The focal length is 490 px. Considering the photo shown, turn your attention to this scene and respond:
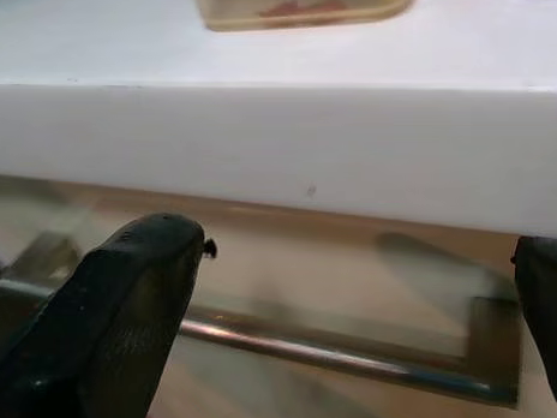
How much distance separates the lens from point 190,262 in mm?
97

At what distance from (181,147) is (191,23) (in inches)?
1.41

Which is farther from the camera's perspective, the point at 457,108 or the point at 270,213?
the point at 270,213

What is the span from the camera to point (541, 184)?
0.290 ft

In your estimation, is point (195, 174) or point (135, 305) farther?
point (195, 174)

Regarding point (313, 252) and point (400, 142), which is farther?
point (313, 252)

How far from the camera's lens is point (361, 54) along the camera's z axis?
101 mm

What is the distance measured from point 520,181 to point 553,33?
0.097ft

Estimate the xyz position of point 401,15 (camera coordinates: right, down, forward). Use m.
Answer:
(0.028, -0.044, 0.108)

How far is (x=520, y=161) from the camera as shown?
0.287 ft

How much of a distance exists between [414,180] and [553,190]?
0.087 feet

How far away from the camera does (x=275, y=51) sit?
0.366 feet

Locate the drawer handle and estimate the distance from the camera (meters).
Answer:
[329,352], 0.160 meters

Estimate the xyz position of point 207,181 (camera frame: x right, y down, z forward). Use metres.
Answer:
(-0.019, -0.007, 0.129)

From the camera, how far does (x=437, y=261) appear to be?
13.2 centimetres

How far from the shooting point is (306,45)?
11.0 centimetres

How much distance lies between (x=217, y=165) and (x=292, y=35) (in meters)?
0.036

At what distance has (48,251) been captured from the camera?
0.238 meters
